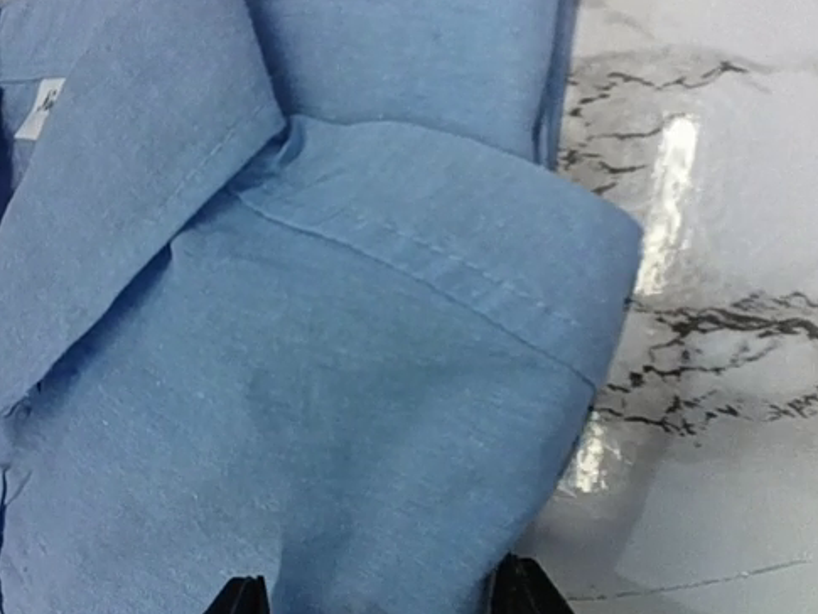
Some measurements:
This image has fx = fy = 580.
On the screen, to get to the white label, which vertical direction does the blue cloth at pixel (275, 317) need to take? up
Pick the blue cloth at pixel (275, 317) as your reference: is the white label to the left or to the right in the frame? left
